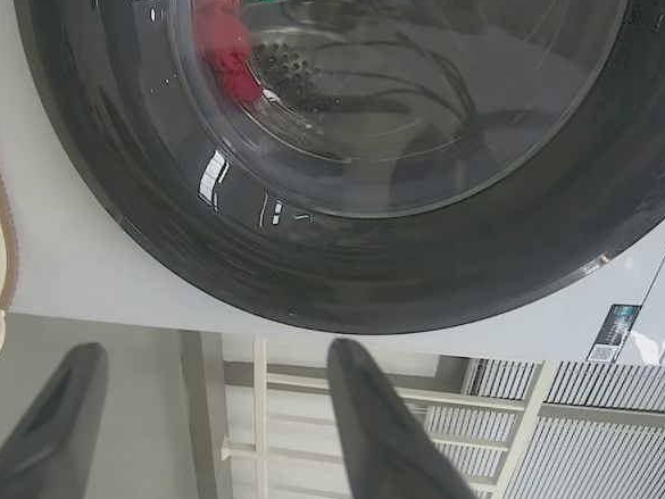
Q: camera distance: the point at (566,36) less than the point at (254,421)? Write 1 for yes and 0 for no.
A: 1
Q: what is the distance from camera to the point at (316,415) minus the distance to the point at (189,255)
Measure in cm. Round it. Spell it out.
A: one hundred thirty-four centimetres
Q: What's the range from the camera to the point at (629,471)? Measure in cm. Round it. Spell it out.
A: one hundred ninety-two centimetres
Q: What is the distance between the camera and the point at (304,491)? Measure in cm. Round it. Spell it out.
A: one hundred ninety-seven centimetres
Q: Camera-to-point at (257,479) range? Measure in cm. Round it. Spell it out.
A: one hundred ninety-two centimetres
